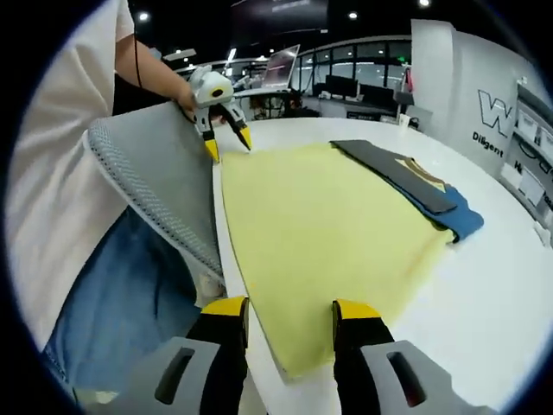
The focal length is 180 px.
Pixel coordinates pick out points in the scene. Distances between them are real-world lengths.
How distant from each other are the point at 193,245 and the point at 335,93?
313.2 cm

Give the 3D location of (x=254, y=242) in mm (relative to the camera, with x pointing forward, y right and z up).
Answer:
(176, -31, -25)

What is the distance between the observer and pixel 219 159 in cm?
34.5

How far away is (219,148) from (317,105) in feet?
8.440

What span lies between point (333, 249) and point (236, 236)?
0.097m

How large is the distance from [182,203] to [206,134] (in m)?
0.212

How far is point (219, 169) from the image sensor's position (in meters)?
0.312

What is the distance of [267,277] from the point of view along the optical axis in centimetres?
14.6

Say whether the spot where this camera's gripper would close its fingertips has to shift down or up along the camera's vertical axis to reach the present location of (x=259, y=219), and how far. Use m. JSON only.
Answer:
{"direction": "up", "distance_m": 0.053}

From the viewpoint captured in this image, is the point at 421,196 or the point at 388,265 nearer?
the point at 388,265

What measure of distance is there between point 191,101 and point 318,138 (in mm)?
328

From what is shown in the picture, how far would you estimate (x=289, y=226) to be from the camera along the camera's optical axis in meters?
0.193

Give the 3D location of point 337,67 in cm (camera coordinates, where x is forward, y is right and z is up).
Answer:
(358.5, 138.0, 405.8)

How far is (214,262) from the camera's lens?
6.47 inches

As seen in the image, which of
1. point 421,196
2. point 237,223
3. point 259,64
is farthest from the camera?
point 259,64

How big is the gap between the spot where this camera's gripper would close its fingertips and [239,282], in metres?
0.053

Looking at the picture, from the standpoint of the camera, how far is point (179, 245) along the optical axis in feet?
0.446

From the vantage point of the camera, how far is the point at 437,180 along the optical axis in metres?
0.285

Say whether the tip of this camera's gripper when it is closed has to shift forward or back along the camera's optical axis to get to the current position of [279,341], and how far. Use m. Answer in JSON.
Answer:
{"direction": "back", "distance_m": 0.025}

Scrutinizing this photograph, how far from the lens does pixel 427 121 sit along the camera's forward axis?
4.980ft

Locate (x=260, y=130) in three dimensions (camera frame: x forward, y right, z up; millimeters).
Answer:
(511, -79, 261)

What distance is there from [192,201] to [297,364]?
0.634 feet

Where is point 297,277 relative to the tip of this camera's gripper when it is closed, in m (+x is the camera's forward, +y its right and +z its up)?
(0.018, -0.002, 0.005)

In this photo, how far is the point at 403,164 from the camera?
337 mm

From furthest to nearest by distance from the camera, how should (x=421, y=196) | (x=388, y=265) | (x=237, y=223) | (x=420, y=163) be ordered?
(x=420, y=163) > (x=421, y=196) > (x=237, y=223) > (x=388, y=265)

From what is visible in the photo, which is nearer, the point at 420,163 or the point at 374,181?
the point at 374,181

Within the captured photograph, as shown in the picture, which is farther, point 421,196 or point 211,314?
point 421,196
